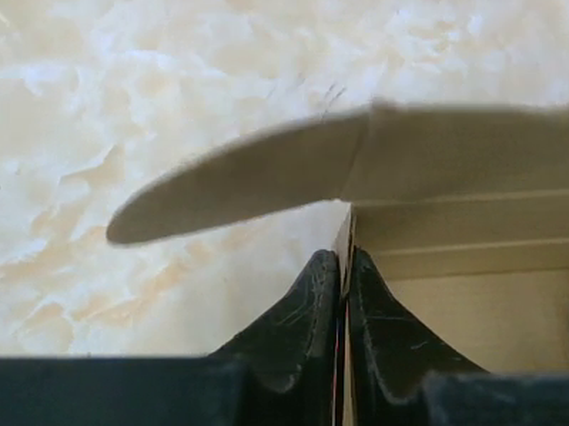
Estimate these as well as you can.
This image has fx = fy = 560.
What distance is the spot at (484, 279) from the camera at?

0.241 meters

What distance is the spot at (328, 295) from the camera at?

0.111 meters

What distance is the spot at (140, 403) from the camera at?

0.034 meters

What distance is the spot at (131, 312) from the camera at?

0.235 meters

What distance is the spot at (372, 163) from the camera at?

0.128 meters

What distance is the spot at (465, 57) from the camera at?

0.265 meters

